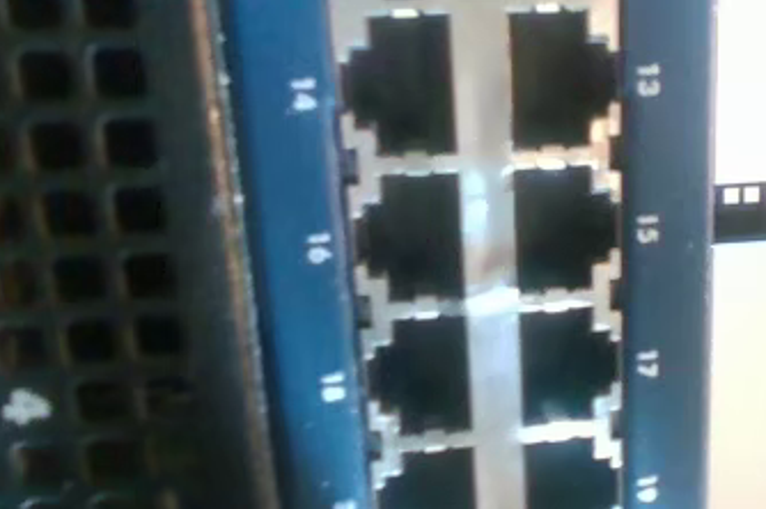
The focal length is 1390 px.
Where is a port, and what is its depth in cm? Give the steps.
Location: (565, 81)
Edges: (561, 10), (565, 145)
Size in the image = sqrt((565 - 561)**2 + (145 - 10)**2) = 135 px
Real size ~ 1.2 cm
Depth = focal length * real size / size in the image = 1390 * 1.2 / 135 = 12.4 cm
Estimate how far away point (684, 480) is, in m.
0.15
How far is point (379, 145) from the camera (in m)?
0.13
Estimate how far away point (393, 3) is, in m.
0.12
